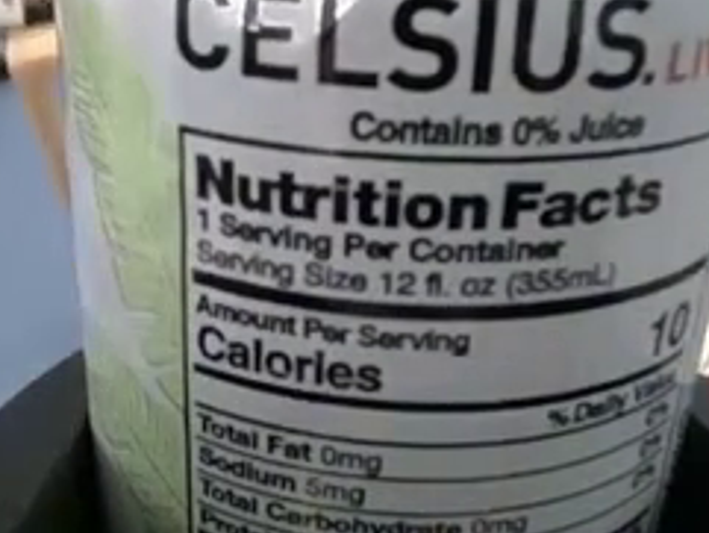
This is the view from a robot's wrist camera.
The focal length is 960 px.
Prompt: What's the distance from my viewpoint to the held can @ column 422, row 257?
Response: Approximately 6.1 cm.

Prompt: So how far away from us is the point at column 92, row 301 in this picture?
Response: Close to 7.4 cm.

Prompt: please estimate depth for the point at column 422, row 325
Response: I'd estimate 6.3 cm.

Prompt: What's the range from the camera to the point at column 275, row 375?
Response: Maybe 6.6 cm.

